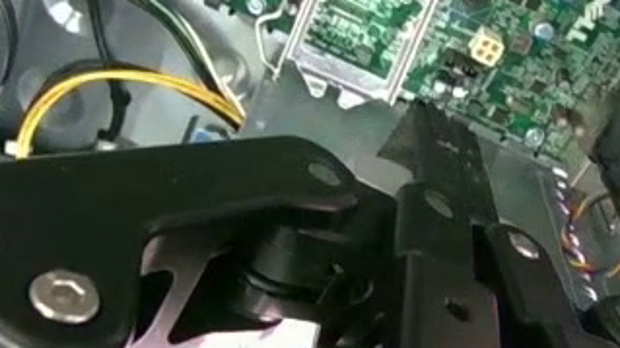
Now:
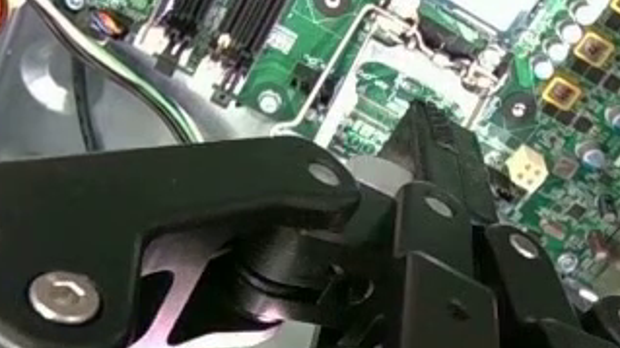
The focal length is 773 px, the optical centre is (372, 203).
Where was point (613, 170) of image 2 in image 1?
[565, 44]
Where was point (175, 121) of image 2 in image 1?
[177, 28]
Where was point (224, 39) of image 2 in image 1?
out of view
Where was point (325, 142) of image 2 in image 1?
[306, 34]
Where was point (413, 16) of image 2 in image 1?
out of view
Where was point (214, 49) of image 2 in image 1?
out of view
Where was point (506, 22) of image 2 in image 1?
out of view
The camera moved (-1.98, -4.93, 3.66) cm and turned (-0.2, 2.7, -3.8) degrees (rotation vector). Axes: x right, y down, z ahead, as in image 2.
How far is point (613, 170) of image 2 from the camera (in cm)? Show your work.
Match in image 1: (565, 44)
Lens distortion: small
Without the rotation = (565, 44) rotated by (0.2, -2.7, 3.8) degrees = (537, 55)
Shift in y = 55 - 170 = -115 px
Pixels from centre = 55 - 203 = -148 px
Depth = (focal length · move down - pixels from centre · move ahead) / shift = (773 · (-4.93) - (-148) · 3.66) / (-115) = (-3810.89 - (-541.68)) / (-115) = -3269.21 / (-115) = 28.4 cm
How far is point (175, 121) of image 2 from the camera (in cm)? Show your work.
Match in image 1: (177, 28)
Lens distortion: small
Without the rotation = (177, 28) rotated by (0.2, -2.7, 3.8) degrees = (150, 9)
Shift in y = 9 - 121 = -112 px
Pixels from centre = 9 - 203 = -194 px
Depth = (focal length · move down - pixels from centre · move ahead) / shift = (773 · (-4.93) - (-194) · 3.66) / (-112) = (-3810.89 - (-710.04)) / (-112) = -3100.85 / (-112) = 27.7 cm
